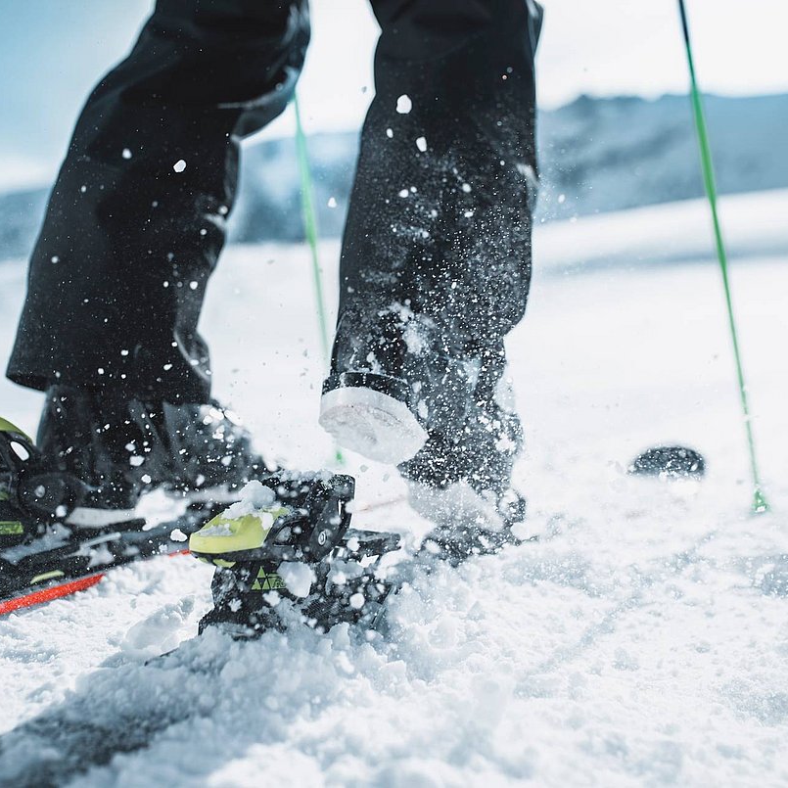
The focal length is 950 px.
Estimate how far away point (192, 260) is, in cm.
107.1
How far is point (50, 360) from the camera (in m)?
1.00
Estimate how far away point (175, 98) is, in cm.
104.2
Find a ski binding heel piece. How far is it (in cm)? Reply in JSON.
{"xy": [291, 556], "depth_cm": 73.8}
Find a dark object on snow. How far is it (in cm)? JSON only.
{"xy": [670, 463], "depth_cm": 132.3}
